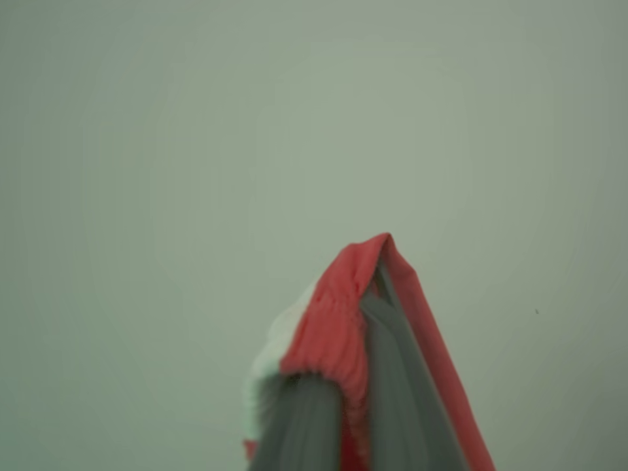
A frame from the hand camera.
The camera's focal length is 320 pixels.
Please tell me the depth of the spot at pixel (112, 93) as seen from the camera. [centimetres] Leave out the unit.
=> 52.3
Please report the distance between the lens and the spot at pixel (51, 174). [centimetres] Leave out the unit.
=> 51.3
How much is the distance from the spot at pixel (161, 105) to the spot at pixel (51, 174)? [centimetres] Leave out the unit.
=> 19.6
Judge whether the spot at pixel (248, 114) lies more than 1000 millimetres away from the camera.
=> No
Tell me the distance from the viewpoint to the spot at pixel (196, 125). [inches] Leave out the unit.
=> 20.4
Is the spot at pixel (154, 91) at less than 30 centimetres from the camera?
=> No
